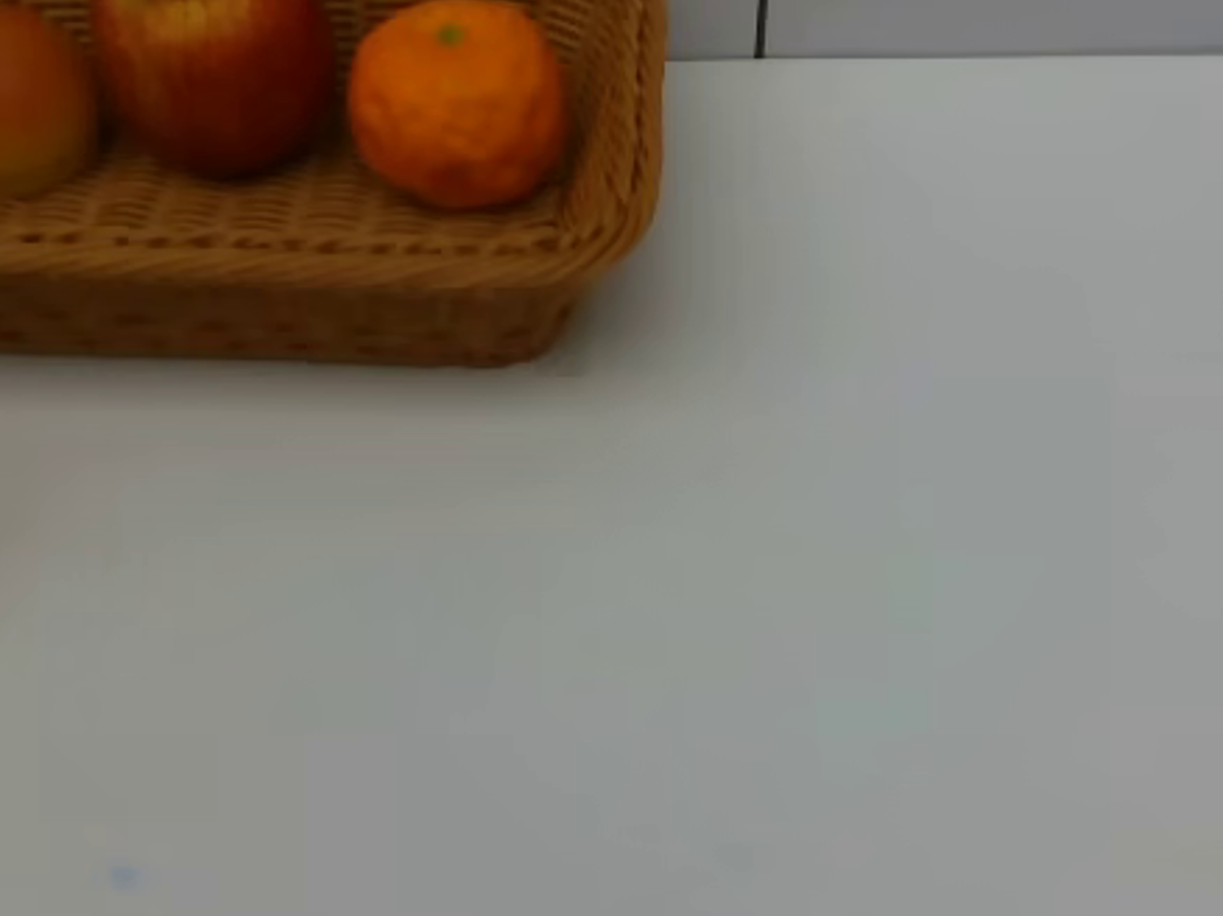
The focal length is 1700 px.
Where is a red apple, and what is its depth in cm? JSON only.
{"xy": [205, 15], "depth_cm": 56.7}
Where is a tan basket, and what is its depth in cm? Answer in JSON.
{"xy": [305, 261], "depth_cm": 50.2}
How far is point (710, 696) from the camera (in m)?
0.475
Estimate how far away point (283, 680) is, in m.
0.478
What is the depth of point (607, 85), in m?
0.601
